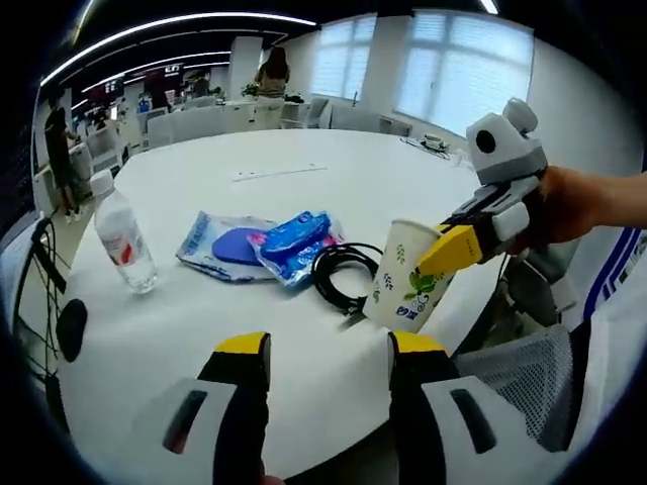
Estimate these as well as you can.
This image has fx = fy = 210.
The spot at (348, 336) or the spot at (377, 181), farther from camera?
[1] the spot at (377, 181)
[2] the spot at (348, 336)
1
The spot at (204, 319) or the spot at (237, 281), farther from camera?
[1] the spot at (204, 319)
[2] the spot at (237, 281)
2
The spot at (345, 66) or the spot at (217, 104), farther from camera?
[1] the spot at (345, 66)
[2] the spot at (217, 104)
1
